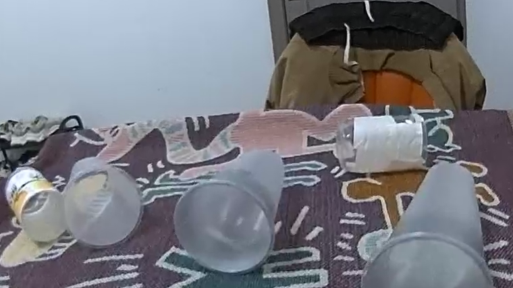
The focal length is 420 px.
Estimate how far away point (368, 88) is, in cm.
115.5
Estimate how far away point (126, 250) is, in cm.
41.0
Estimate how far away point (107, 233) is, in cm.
41.5
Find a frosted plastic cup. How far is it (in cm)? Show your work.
Pixel: (226, 216)
Edges: (179, 199), (275, 216)
Size in pixels = √((275 − 179)² + (216 − 199)²) = 97 px
True size ≈ 8.3 cm
Depth = focal length × true size ÷ size in pixels = 420 × 8.3 ÷ 97 = 35.9 cm
